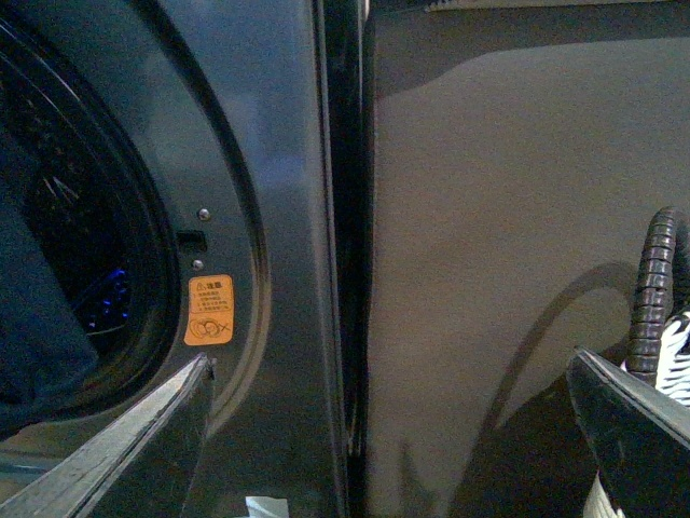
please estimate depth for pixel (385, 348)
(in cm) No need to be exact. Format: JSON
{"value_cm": 33}
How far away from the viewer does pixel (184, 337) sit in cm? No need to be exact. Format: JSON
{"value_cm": 32}
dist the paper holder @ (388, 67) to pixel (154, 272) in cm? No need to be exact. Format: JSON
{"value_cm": null}
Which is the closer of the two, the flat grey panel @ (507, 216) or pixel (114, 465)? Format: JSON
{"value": "pixel (114, 465)"}
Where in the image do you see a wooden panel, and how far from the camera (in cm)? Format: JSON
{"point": null, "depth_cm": null}
